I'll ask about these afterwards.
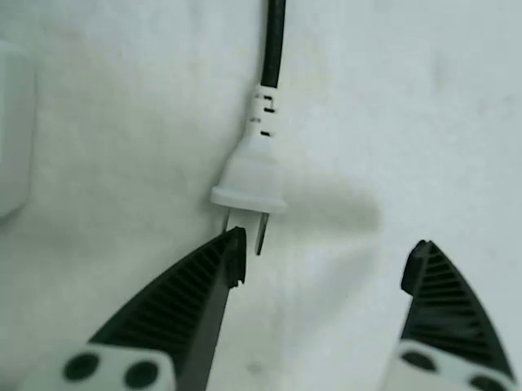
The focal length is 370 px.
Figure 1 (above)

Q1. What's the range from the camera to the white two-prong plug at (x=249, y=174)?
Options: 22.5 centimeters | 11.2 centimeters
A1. 11.2 centimeters

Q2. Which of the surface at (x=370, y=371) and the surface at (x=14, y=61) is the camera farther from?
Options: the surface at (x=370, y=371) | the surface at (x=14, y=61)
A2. the surface at (x=370, y=371)

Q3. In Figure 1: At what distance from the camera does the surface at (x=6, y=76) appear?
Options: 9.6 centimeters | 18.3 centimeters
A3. 9.6 centimeters

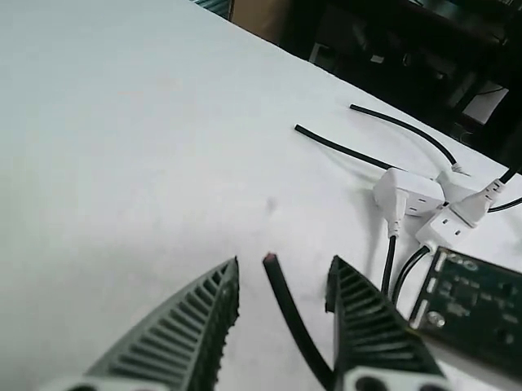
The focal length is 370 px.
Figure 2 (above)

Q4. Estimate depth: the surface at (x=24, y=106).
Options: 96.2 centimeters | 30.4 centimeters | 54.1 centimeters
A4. 30.4 centimeters

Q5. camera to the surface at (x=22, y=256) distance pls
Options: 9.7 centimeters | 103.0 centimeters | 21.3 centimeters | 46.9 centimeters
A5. 21.3 centimeters

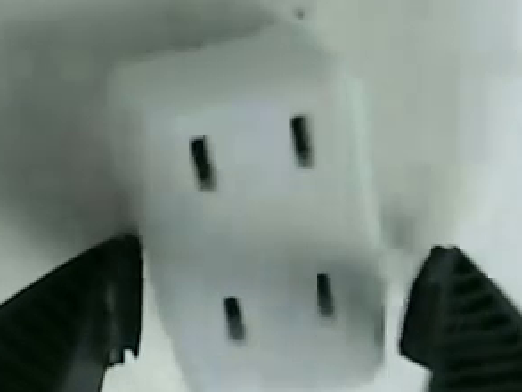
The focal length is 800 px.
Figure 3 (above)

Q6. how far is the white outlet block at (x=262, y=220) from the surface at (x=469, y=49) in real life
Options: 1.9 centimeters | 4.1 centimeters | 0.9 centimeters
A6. 4.1 centimeters

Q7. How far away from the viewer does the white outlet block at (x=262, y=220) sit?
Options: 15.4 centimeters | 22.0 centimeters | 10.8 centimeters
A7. 10.8 centimeters

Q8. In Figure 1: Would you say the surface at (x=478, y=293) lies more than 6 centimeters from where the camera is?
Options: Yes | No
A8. Yes

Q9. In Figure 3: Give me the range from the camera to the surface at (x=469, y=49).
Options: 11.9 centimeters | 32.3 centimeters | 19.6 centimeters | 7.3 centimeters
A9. 11.9 centimeters

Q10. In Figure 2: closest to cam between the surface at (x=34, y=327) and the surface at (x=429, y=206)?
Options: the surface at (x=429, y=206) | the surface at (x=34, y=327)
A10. the surface at (x=34, y=327)

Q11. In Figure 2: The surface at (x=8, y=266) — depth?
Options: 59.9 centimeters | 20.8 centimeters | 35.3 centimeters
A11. 20.8 centimeters

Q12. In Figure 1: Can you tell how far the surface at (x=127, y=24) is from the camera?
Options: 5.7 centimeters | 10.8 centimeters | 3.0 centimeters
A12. 10.8 centimeters

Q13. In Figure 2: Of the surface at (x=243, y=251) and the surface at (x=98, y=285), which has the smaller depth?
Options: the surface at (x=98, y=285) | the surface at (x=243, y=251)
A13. the surface at (x=98, y=285)

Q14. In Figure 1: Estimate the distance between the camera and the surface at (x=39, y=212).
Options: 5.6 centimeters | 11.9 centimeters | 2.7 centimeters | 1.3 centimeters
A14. 11.9 centimeters

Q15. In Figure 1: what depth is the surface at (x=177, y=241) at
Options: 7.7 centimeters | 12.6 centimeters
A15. 12.6 centimeters

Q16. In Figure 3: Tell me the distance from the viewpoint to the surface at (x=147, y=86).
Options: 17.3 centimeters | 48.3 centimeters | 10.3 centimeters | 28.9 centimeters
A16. 10.3 centimeters

